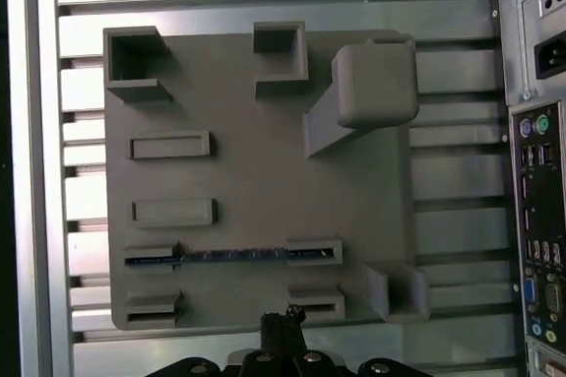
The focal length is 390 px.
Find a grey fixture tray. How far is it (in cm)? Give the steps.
Location: (232, 226)
Endpoints: (107, 181), (410, 168)
Apparent size = √((410 - 107)² + (181 - 168)²) = 303 px
Physical size ≈ 21.6 cm
Depth = focal length · physical size / apparent size = 390 · 21.6 / 303 = 27.8 cm
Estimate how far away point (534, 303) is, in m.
0.262
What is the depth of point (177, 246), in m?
0.270
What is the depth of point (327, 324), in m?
0.280
